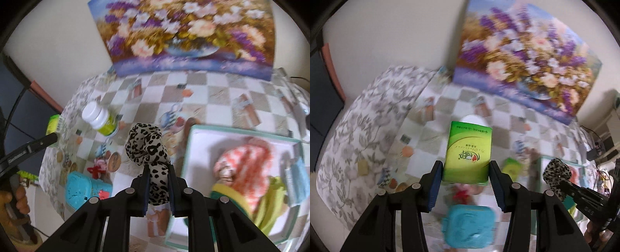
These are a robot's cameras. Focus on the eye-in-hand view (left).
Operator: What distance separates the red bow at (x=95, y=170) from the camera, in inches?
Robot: 10.1 in.
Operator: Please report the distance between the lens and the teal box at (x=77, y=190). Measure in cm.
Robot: 17.5 cm.
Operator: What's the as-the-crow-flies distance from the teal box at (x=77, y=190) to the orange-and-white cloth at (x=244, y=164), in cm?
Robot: 30.0 cm.
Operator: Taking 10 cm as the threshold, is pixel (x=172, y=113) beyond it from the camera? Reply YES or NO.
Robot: YES.
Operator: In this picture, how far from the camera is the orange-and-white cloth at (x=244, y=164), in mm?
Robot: 151 mm.
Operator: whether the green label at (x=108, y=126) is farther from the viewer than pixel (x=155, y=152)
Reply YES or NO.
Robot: YES.
